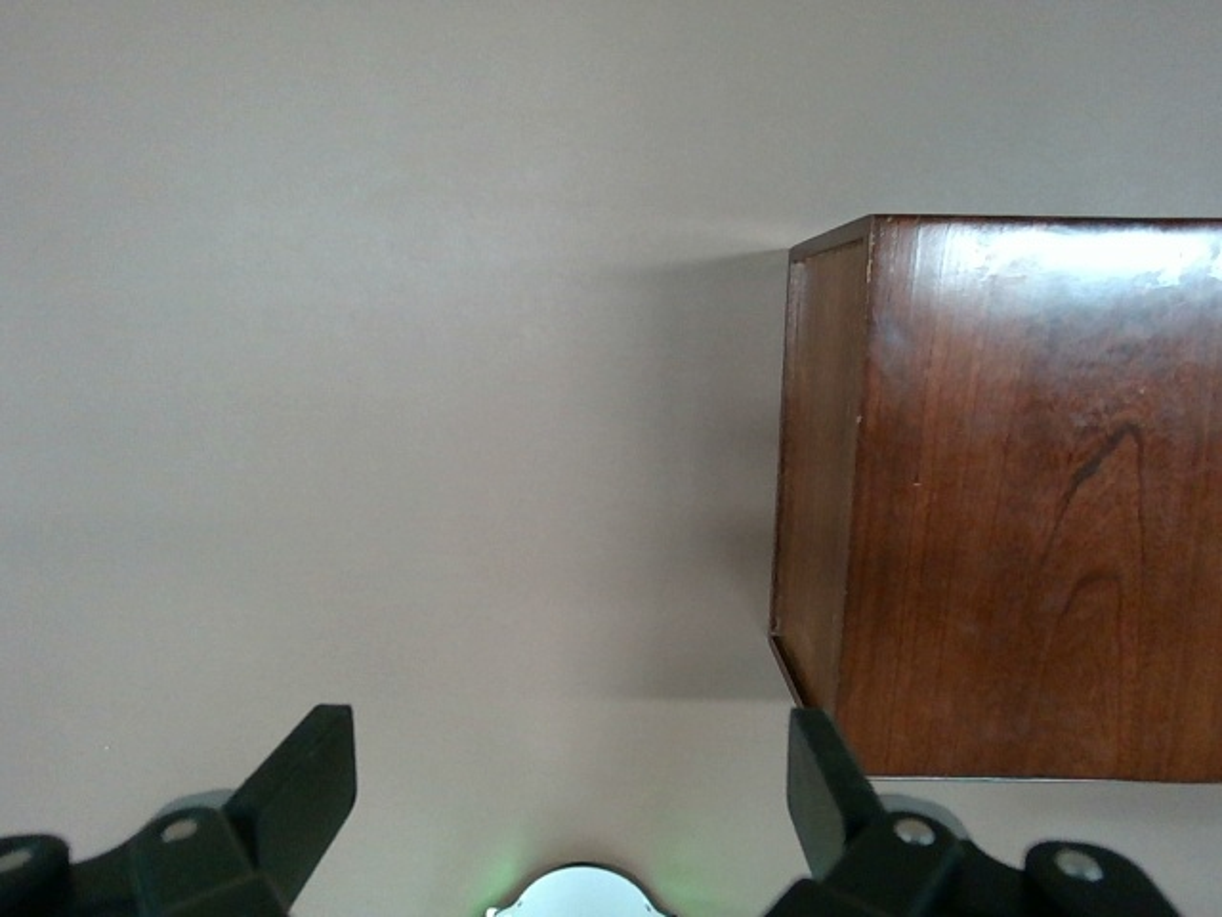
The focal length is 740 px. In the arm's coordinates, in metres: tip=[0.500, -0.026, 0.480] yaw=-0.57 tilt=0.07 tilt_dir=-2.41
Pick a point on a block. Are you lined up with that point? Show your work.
Block: at (999, 564)
Where the gripper would land: (615, 450)
Error right in the image: about 0.233 m
Error up in the image: about -0.044 m
Image right, in the arm's axes = (cos(yaw), sin(yaw)) = (cos(-0.57), sin(-0.57)) = (0.842, -0.540)
Image up, in the arm's axes = (-sin(yaw), cos(yaw)) = (0.540, 0.842)
Move = error right * image right + error up * image up = 0.233 * (0.842, -0.540) + (-0.044) * (0.540, 0.842) = (0.172, -0.163) m
Goal = tip + move = (0.500, -0.026) + (0.172, -0.163) = (0.672, -0.189) m
Distance to move = sqrt(0.172^2 + (-0.163)^2) = 0.237 m
Lined up (within 0.02 m)? 0.237 >= 0.02, so no
